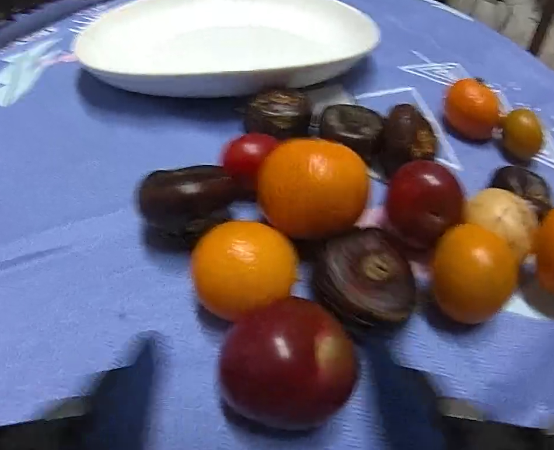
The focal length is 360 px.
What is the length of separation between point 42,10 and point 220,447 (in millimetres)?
586

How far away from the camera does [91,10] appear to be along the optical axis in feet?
1.420

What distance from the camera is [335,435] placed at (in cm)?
10.1

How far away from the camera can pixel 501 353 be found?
0.390ft

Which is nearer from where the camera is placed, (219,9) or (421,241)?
(421,241)

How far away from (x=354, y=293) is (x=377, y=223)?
5.6cm

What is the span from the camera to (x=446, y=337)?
12.5 centimetres

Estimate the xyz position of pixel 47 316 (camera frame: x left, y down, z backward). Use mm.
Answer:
(95, 37, -123)

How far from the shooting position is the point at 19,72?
0.285 m

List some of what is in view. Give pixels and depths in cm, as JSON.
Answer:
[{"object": "red plum", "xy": [287, 363], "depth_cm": 8.4}]

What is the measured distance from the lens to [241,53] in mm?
270

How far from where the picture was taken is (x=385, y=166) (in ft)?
0.590

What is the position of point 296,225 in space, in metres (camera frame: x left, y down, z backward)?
(-0.007, 0.000, -0.131)

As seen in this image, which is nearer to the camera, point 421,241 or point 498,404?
point 498,404

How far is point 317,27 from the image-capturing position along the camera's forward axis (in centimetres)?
31.5

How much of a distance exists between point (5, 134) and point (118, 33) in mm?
142

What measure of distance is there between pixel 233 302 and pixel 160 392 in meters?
0.042

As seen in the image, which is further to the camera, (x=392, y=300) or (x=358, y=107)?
(x=358, y=107)
